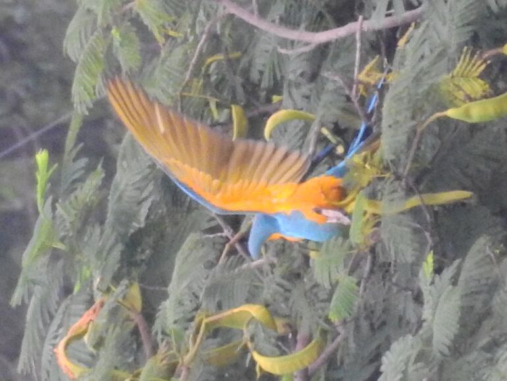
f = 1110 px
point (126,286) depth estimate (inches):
87
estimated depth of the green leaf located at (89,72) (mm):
2223
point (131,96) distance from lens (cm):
193
